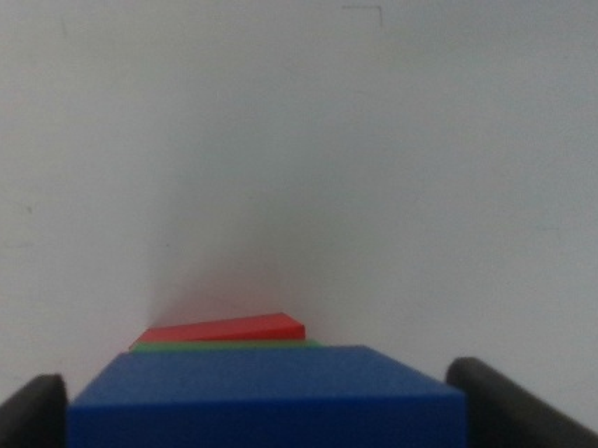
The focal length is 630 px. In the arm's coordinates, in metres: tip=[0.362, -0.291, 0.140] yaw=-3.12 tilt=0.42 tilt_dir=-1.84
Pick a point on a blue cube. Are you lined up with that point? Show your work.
Blue cube: pixel (290, 426)
Where the gripper would land: (265, 417)
Gap right in the image ≈ 0.001 m
Gap up in the image ≈ 0.003 m
Image right, in the arm's axes = (cos(yaw), sin(yaw)) = (cos(-3.12), sin(-3.12)) = (-1.000, -0.022)
Image up, in the arm's axes = (-sin(yaw), cos(yaw)) = (0.022, -1.000)
Move = gap right · image right + gap up · image up = 0.001 · (-1.000, -0.022) + 0.003 · (0.022, -1.000) = (-0.001, -0.003) m
Target = tip + move = (0.362, -0.291) + (-0.001, -0.003) = (0.361, -0.294) m
Length of the move = √((-0.001)² + (-0.003)²) = 0.003 m
Lined up (within 0.02 m)? 0.003 < 0.02, so yes
